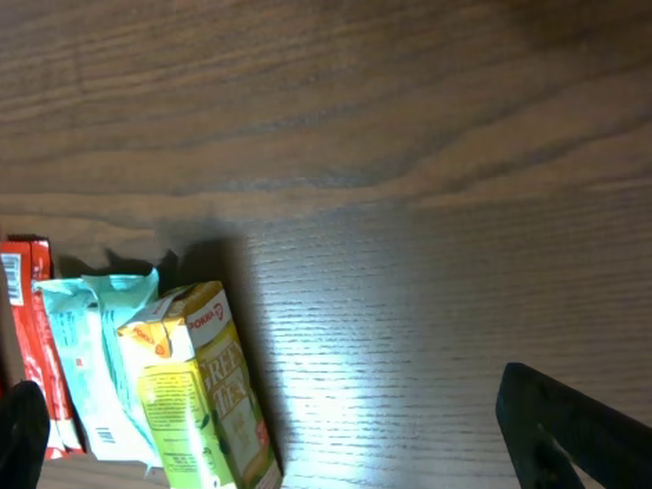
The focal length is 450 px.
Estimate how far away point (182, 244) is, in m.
0.256
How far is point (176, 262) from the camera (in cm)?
26.0
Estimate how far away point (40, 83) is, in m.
0.257
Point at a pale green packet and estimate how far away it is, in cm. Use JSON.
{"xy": [80, 298], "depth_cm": 25.9}
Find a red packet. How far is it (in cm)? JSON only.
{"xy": [25, 256], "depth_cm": 28.1}
